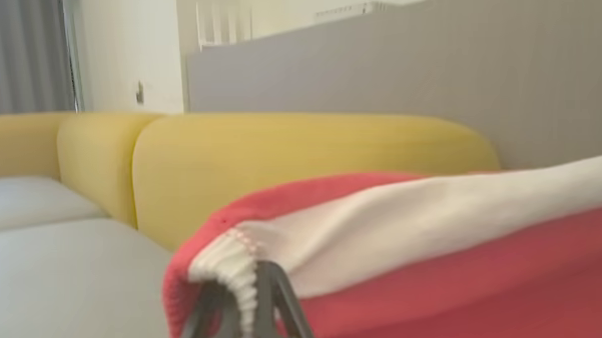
**Question:** The grey cabinet at column 455, row 53 to the waistband at column 244, row 274, how far?
**Answer:** About 95.6 centimeters, straight-line.

**Question:** How far does the waistband at column 244, row 274 lie from the point of view of this shot?
**Answer:** 9.2 centimeters.

**Question:** What's the camera's distance to the grey cabinet at column 455, row 53?
**Answer:** Roughly 97.2 centimeters.

**Question:** Work out which of the spot at column 552, row 227 and the spot at column 377, row 136 is closer to the camera.
**Answer:** The spot at column 552, row 227, by the look of it.

**Question:** what's the real distance the spot at column 148, row 66 to the spot at column 552, row 227
**Answer:** I get 225.3 centimeters.

**Question:** If I'm looking through this camera, how far away is the spot at column 148, row 66?
**Answer:** The spot at column 148, row 66 sits about 221.9 centimeters away.

**Question:** Length of the straight line joining the spot at column 583, row 333 and the spot at column 377, row 136?
**Answer:** I get 62.4 centimeters.

